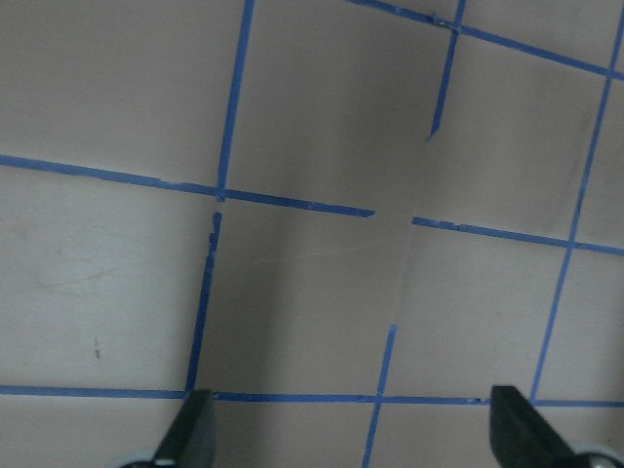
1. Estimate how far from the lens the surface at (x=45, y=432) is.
Somewhere near 48.1cm.
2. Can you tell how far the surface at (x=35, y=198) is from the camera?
It's 43.4cm away.
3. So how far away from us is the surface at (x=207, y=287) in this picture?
Around 50.8cm.
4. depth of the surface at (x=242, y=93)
Around 47.9cm.
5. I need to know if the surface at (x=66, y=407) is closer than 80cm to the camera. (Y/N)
Y.
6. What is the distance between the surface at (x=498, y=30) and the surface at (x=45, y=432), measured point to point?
Looks like 70.0cm.
